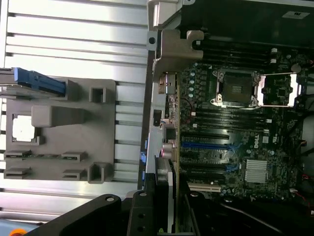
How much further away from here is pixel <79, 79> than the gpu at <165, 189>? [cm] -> 26.4
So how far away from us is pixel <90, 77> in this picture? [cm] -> 39.5
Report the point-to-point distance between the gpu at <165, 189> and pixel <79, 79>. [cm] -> 33.5
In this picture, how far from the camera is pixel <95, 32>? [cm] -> 39.5
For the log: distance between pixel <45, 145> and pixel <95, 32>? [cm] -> 25.2
